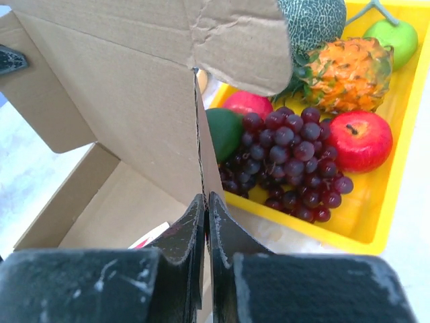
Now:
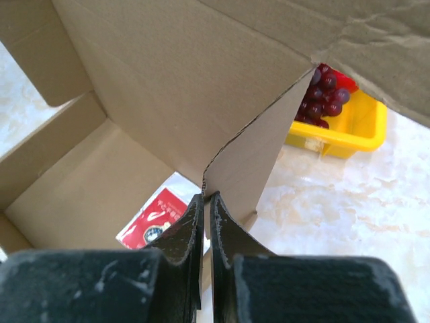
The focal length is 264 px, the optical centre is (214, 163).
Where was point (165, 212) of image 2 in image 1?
hidden
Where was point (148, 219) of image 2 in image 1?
hidden
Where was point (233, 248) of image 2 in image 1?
on the gripper
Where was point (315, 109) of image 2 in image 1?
[311, 198]
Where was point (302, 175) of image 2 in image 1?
hidden
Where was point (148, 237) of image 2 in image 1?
hidden
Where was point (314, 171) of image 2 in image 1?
hidden
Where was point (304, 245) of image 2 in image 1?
out of view
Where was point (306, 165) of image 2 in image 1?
[304, 251]
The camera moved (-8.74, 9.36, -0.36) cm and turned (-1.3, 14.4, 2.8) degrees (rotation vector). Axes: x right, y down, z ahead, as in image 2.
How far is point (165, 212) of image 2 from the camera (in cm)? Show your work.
In image 1: hidden, so can't triangulate
Depth ≈ 31.6 cm
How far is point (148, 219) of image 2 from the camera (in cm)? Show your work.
In image 1: hidden, so can't triangulate
Depth ≈ 31.3 cm
